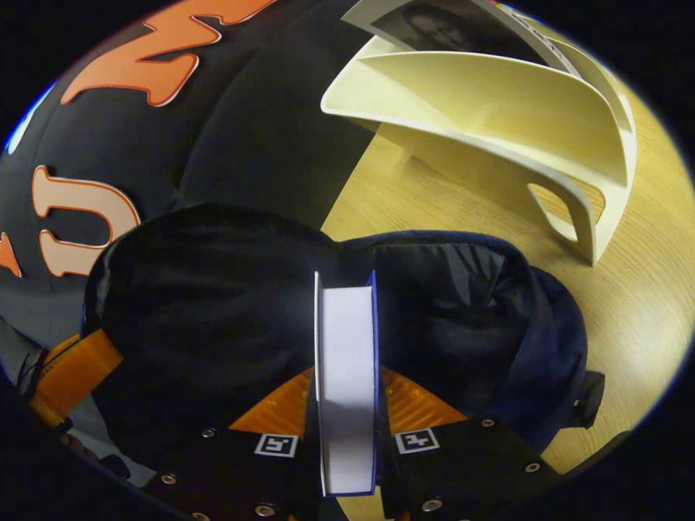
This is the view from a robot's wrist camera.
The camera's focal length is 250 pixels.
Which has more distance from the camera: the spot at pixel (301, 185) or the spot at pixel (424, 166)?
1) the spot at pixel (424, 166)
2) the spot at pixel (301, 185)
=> 2
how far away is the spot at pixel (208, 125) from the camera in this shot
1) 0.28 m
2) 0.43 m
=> 1
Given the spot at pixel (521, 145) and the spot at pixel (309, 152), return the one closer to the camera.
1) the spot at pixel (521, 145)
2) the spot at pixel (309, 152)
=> 1
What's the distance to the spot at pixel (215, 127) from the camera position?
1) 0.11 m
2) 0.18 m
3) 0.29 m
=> 3
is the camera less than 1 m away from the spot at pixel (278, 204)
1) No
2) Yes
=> 2
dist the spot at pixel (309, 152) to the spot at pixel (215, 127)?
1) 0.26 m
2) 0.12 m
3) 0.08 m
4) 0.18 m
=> 4
